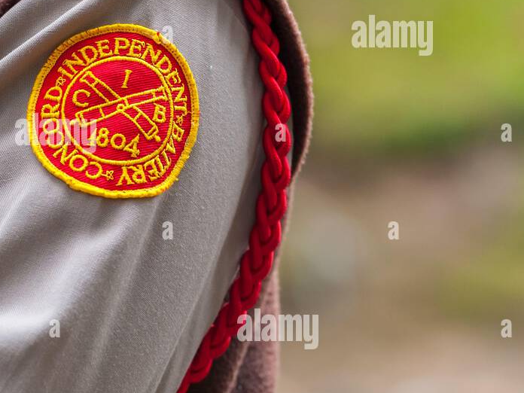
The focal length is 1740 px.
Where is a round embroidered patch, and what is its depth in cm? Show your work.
Location: (115, 112)
Endpoints: (98, 194), (133, 24)
Size in the image = sqrt((133 - 98)**2 + (194 - 24)**2) = 174 px
True size ~ 8.6 cm
Depth = focal length * true size / size in the image = 1740 * 8.6 / 174 = 86.0 cm
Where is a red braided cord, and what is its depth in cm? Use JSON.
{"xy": [265, 200], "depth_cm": 91.2}
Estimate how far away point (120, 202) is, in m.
0.844
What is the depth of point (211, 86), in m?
0.878
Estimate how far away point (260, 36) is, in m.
0.908
